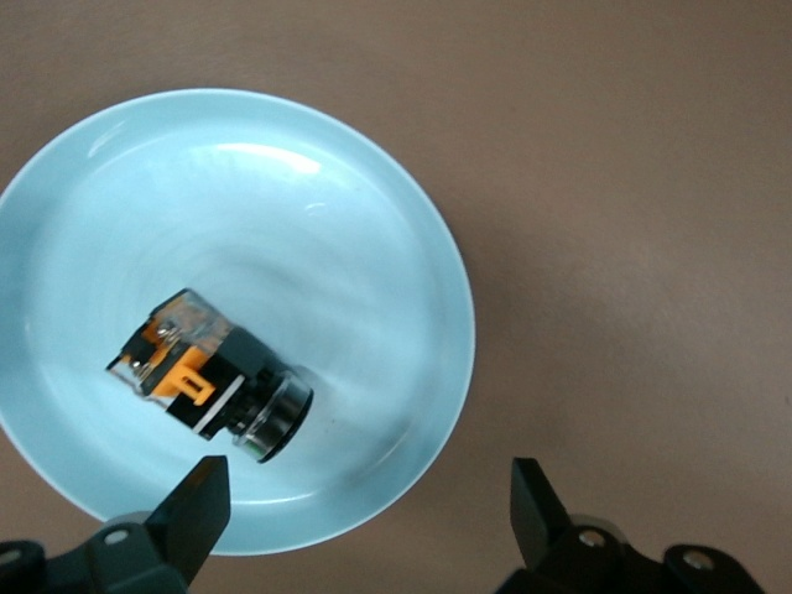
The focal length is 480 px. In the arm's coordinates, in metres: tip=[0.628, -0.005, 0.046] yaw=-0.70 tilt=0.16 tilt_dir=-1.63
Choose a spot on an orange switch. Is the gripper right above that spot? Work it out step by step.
Orange switch: at (210, 376)
Spot straight below the gripper: (366, 423)
Offset right in the image ≈ -0.054 m
Offset up in the image ≈ 0.035 m
Image right, in the arm's axes = (cos(yaw), sin(yaw)) = (cos(-0.70), sin(-0.70)) = (0.765, -0.644)
Image up, in the arm's axes = (-sin(yaw), cos(yaw)) = (0.644, 0.765)
Move = offset right * image right + offset up * image up = -0.054 * (0.765, -0.644) + 0.035 * (0.644, 0.765) = (-0.019, 0.062) m
Target = tip + move = (0.628, -0.005) + (-0.019, 0.062) = (0.609, 0.057) m
Length of the move = sqrt((-0.019)^2 + 0.062^2) = 0.065 m
Lined up (within 0.02 m)? 0.065 >= 0.02, so no
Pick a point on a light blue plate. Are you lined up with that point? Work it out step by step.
Light blue plate: at (309, 186)
Spot straight below the gripper: (366, 423)
Offset right in the image ≈ -0.018 m
Offset up in the image ≈ 0.101 m
Image right, in the arm's axes = (cos(yaw), sin(yaw)) = (cos(-0.70), sin(-0.70)) = (0.765, -0.644)
Image up, in the arm's axes = (-sin(yaw), cos(yaw)) = (0.644, 0.765)
Move = offset right * image right + offset up * image up = -0.018 * (0.765, -0.644) + 0.101 * (0.644, 0.765) = (0.051, 0.089) m
Target = tip + move = (0.628, -0.005) + (0.051, 0.089) = (0.679, 0.084) m
Length of the move = sqrt(0.051^2 + 0.089^2) = 0.103 m
Lined up (within 0.02 m)? 0.103 >= 0.02, so no
